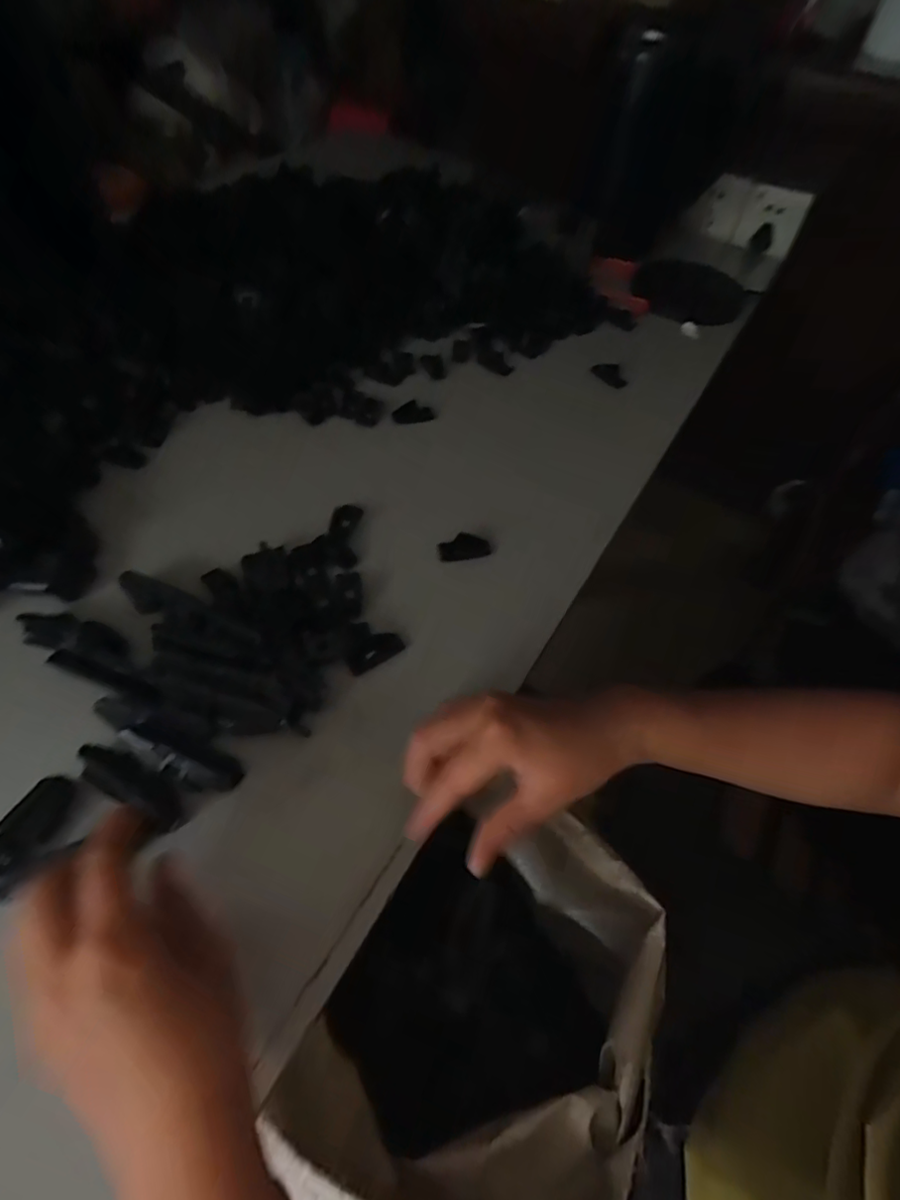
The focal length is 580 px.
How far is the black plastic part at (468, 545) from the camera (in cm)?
46.4
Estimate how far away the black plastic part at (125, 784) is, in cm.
33.1
